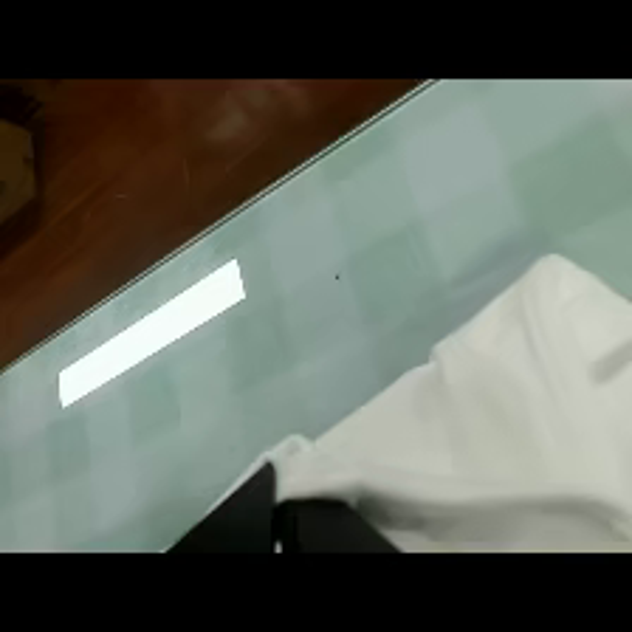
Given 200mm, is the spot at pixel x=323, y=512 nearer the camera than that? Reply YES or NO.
YES.
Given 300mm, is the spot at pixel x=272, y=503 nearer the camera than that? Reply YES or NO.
YES.
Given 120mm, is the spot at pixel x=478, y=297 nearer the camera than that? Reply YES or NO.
NO.
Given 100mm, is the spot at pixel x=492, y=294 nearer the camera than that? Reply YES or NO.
NO.
